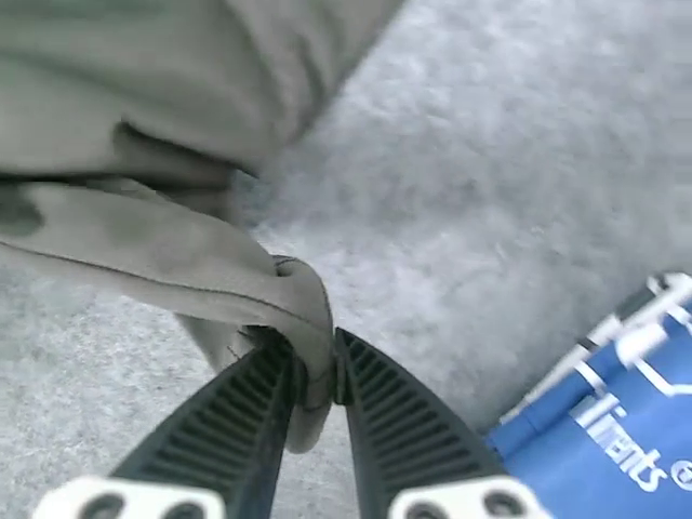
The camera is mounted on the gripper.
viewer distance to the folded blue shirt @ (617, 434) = 0.21 metres.
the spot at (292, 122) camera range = 0.20 metres.
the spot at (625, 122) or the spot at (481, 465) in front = The spot at (481, 465).
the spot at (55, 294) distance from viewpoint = 0.22 metres.
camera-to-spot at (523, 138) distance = 0.21 metres.
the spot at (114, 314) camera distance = 0.23 metres.
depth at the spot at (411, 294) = 0.23 metres.
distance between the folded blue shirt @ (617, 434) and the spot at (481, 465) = 0.16 metres.
